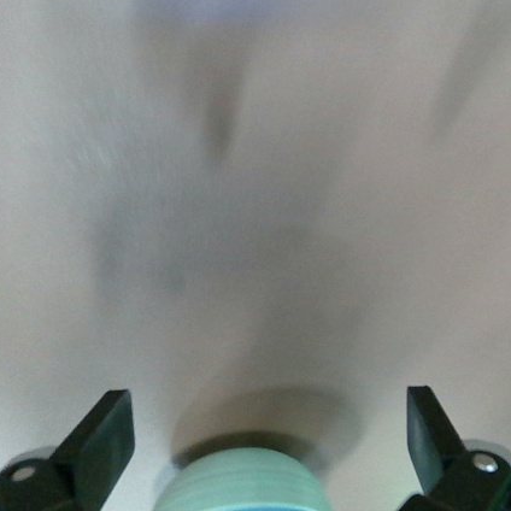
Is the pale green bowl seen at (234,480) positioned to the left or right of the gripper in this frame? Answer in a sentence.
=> Compared with the jaws, the pale green bowl seen at (234,480) is off to the left.
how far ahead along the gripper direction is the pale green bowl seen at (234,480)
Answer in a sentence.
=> Along the tool axis, the pale green bowl seen at (234,480) sits beyond the tool tip by 7.6 centimeters.
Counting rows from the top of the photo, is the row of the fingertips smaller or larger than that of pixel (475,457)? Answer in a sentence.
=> The row number is smaller for the fingertips.
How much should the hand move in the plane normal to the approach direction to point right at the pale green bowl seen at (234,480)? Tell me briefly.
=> The gripper should go 2.5 centimeters left and 8.8 centimeters down.
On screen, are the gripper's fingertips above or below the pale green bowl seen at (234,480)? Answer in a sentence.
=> The gripper's fingertips appear above the pale green bowl seen at (234,480) in the 2D image.
